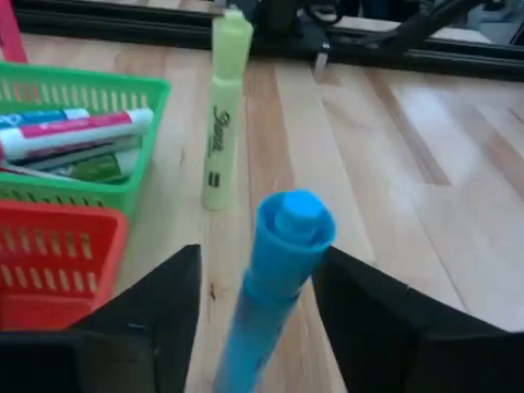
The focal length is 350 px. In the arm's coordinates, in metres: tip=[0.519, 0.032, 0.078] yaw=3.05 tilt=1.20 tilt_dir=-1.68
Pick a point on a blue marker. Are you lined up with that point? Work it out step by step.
Blue marker: pixel (285, 257)
Going straight down, the gripper lands at: (242, 376)
Gap right in the image ~ 0.002 m
Gap up in the image ~ -0.019 m (as if seen from straight overhead; perspective puts the point's pixel above the landing spot)
Image right, in the arm's axes = (cos(yaw), sin(yaw)) = (cos(3.05), sin(3.05)) = (-0.996, 0.091)
Image up, in the arm's axes = (-sin(yaw), cos(yaw)) = (-0.091, -0.996)
Move = gap right * image right + gap up * image up = 0.002 * (-0.996, 0.091) + (-0.019) * (-0.091, -0.996) = (0.000, 0.019) m
Target = tip + move = (0.519, 0.032) + (0.000, 0.019) = (0.519, 0.051) m
Distance to move = sqrt(0.000**2 + 0.019**2) = 0.019 m
Lined up (within 0.02 m)? 0.019 < 0.02, so yes
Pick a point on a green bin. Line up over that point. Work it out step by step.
Green bin: pixel (40, 186)
Going straight down, the gripper lands at: (242, 376)
Gap right in the image ~ -0.097 m
Gap up in the image ~ 0.056 m
Image right, in the arm's axes = (cos(yaw), sin(yaw)) = (cos(3.05), sin(3.05)) = (-0.996, 0.091)
Image up, in the arm's axes = (-sin(yaw), cos(yaw)) = (-0.091, -0.996)
Move = gap right * image right + gap up * image up = -0.097 * (-0.996, 0.091) + 0.056 * (-0.091, -0.996) = (0.092, -0.065) m
Target = tip + move = (0.519, 0.032) + (0.092, -0.065) = (0.611, -0.033) m
Distance to move = sqrt(0.092**2 + (-0.065)**2) = 0.113 m
Lined up before the move (within 0.02 m)? 0.113 >= 0.02, so no
